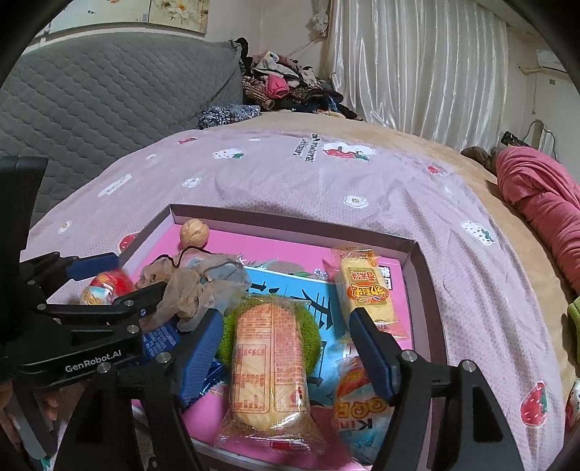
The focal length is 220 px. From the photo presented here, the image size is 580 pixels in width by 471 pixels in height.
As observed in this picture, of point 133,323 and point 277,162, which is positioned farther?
point 277,162

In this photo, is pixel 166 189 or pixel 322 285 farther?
pixel 166 189

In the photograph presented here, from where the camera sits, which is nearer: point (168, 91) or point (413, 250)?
point (413, 250)

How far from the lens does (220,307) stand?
0.524 ft

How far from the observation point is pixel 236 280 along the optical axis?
186 millimetres

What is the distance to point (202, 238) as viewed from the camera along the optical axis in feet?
0.758

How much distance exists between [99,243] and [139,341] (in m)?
0.246

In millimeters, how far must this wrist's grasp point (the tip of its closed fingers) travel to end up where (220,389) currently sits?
79

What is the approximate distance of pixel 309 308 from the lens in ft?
0.620

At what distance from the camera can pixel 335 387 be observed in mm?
137

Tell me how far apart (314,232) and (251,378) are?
172mm

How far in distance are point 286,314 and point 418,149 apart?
94.6 centimetres

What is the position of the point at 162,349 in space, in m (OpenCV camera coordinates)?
(-0.086, 0.067, 0.126)

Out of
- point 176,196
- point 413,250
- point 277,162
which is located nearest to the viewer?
point 413,250

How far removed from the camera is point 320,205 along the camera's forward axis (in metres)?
0.297

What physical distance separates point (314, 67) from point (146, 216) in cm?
241.6

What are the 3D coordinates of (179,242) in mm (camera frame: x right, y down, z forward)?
(-129, -13, 245)

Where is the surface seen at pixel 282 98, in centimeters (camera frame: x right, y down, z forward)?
(-3.5, -110.7, 130.6)

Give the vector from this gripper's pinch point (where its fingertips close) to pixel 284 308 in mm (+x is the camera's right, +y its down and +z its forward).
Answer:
(-4, -1, 11)

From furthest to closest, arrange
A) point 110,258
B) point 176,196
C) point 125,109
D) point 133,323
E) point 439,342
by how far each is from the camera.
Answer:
point 125,109 > point 176,196 > point 110,258 > point 439,342 > point 133,323

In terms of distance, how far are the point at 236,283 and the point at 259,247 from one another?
2.80 inches

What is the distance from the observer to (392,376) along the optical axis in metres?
0.065

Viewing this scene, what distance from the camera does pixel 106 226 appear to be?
26.2 centimetres

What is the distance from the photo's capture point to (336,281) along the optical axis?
0.199 m

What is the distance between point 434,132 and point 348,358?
2.640 m

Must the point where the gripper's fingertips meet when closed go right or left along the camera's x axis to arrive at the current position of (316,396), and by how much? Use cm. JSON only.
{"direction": "right", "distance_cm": 1.9}

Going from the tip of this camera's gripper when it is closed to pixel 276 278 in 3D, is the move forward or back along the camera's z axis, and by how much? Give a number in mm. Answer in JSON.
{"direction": "forward", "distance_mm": 84}
